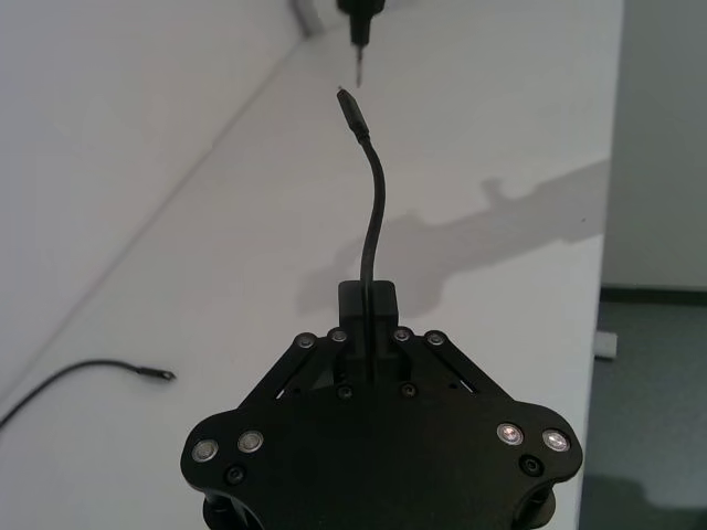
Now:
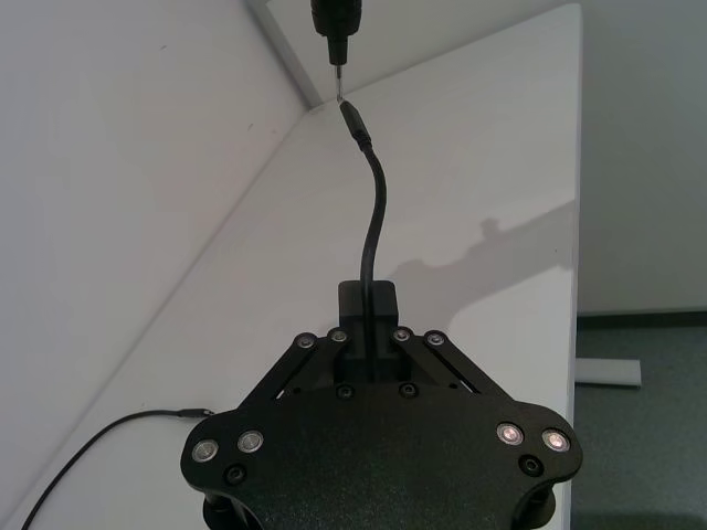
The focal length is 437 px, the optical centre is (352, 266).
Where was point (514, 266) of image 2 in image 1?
[523, 235]
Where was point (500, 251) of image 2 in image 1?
[509, 216]
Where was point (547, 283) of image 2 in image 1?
[559, 257]
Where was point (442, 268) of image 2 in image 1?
[441, 230]
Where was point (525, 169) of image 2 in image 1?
[542, 125]
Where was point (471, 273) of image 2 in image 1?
[474, 238]
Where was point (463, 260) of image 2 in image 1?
[466, 222]
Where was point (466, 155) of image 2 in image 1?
[477, 103]
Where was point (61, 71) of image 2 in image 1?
out of view
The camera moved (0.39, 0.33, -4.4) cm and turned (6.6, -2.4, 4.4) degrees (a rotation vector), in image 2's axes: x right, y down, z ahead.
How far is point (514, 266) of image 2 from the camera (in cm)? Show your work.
In image 1: (523, 235)
Lens distortion: small
With the camera's turn undone = (523, 235) rotated by (-6.6, 2.4, -4.4) degrees = (543, 271)
Shift in x = 543 − 514 = 29 px
Pixels from centre = 543 − 352 = 191 px
Depth = (focal length × move right − pixels from centre × move ahead) ÷ shift = (437 × 0.39 − 191 × (-4.4)) ÷ 29 = (170.43 − (-840.4)) ÷ 29 = 1010.83 ÷ 29 = 34.9 cm
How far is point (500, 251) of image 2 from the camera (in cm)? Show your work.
In image 1: (509, 216)
Lens distortion: small
With the camera's turn undone = (509, 216) rotated by (-6.6, 2.4, -4.4) degrees = (526, 253)
Shift in x = 526 − 500 = 26 px
Pixels from centre = 526 − 352 = 174 px
Depth = (focal length × move right − pixels from centre × move ahead) ÷ shift = (437 × 0.39 − 174 × (-4.4)) ÷ 26 = (170.43 − (-765.6)) ÷ 26 = 936.03 ÷ 26 = 36.0 cm
